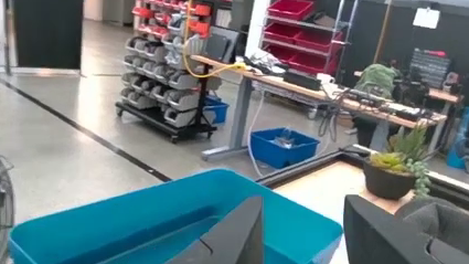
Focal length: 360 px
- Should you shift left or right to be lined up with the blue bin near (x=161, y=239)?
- Horizontally, the blue bin near (x=161, y=239) is offset from the gripper to the left.
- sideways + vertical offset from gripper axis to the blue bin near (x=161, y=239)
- The in-plane displacement from the gripper axis to the blue bin near (x=161, y=239) amounts to 13.6 cm to the left and 17.2 cm down.
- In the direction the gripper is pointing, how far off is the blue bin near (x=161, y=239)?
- For the fingertips to be even with the blue bin near (x=161, y=239), the arm must advance 24.3 cm.
